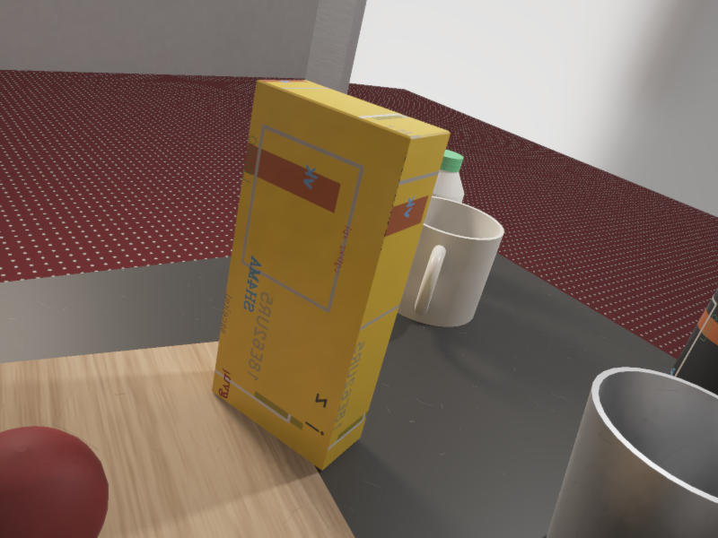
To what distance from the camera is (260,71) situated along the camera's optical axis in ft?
16.217

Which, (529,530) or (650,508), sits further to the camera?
(529,530)

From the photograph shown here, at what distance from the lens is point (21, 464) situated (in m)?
0.203

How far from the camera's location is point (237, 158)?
2.863 metres

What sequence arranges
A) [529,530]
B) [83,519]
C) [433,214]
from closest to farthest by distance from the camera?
[83,519], [529,530], [433,214]

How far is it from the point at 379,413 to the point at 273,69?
5.086 metres

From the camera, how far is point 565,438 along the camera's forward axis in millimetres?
384

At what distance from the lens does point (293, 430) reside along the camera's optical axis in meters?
0.313

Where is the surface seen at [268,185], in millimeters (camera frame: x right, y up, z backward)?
(-43, 40, -279)

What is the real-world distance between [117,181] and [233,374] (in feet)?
7.093

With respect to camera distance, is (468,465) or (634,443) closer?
(634,443)

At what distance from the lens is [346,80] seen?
1865mm

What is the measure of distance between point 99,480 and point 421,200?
17.5 centimetres

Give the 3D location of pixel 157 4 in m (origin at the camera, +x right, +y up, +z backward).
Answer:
(-1.358, 1.781, -3.931)

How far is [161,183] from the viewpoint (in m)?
2.353

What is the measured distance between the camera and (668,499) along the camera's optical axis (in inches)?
8.67

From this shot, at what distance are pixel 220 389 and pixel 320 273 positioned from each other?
0.372ft
